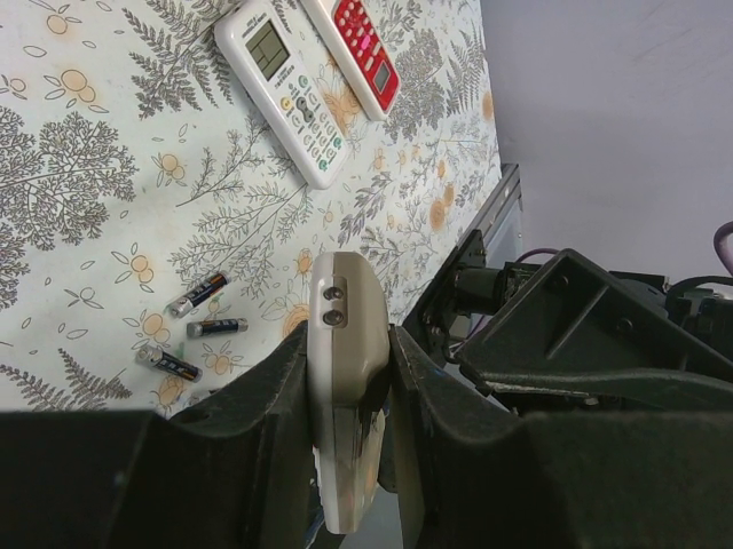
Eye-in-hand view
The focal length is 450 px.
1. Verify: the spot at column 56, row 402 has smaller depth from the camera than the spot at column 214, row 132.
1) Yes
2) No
1) Yes
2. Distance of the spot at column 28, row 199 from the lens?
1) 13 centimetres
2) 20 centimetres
2) 20 centimetres
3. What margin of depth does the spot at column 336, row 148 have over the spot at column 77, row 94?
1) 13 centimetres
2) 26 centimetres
1) 13 centimetres
